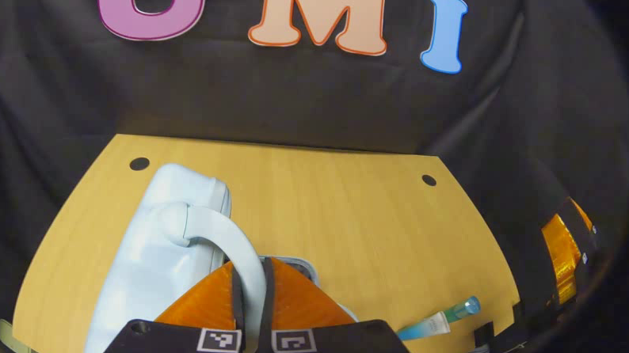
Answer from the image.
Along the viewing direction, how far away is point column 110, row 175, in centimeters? About 46.9 cm
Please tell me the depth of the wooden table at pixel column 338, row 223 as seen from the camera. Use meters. About 0.537 m
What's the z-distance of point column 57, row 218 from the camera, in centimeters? About 32.7 cm
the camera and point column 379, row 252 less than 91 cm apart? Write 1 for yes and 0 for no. 1
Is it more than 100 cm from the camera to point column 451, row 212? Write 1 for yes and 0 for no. 0
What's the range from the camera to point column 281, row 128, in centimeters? About 65.8 cm
